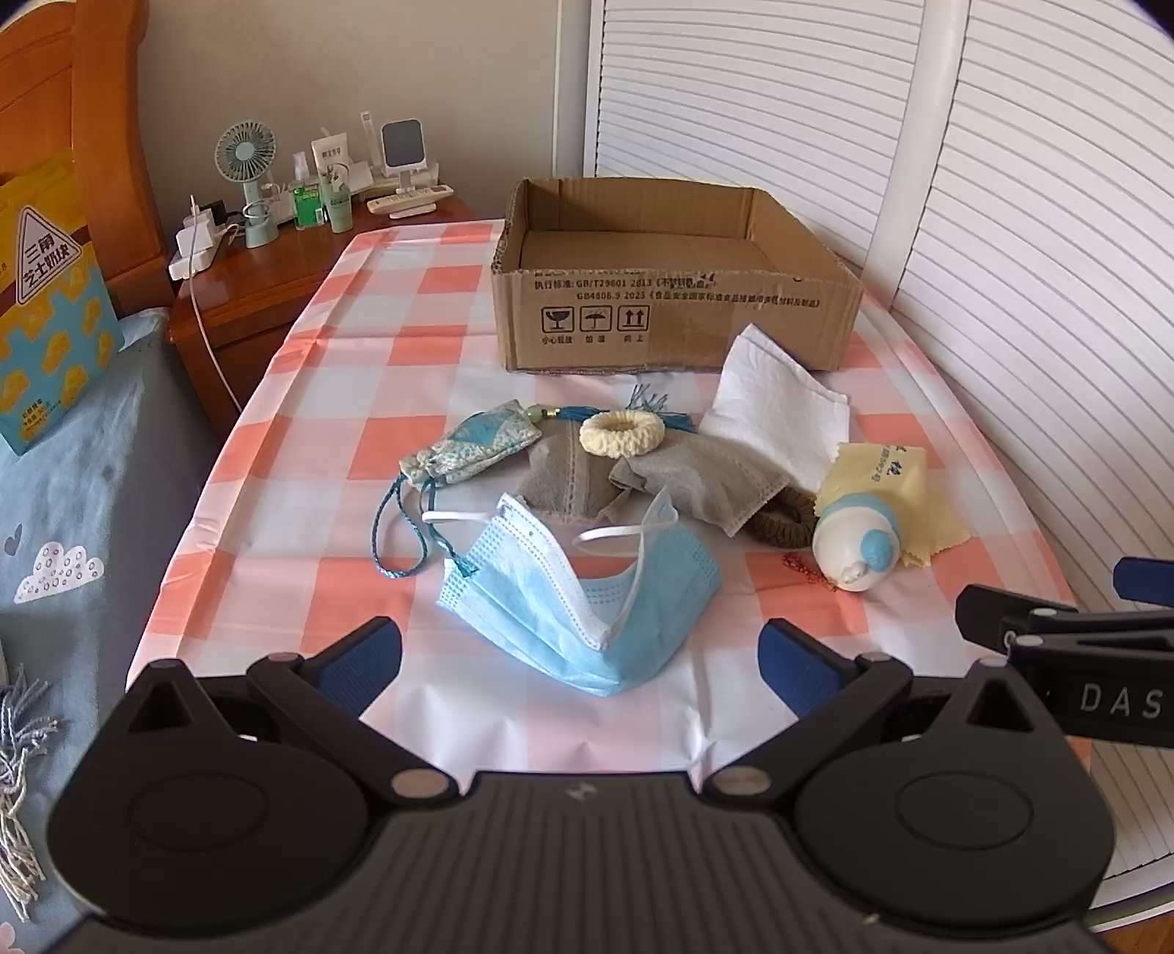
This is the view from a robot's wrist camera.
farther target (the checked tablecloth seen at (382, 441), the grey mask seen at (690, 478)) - the checked tablecloth
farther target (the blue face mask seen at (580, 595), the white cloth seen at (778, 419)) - the white cloth
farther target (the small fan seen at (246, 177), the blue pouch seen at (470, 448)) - the small fan
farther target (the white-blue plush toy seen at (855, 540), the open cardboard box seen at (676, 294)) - the open cardboard box
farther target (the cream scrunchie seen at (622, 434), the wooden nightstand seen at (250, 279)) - the wooden nightstand
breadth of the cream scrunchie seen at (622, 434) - 4.7 cm
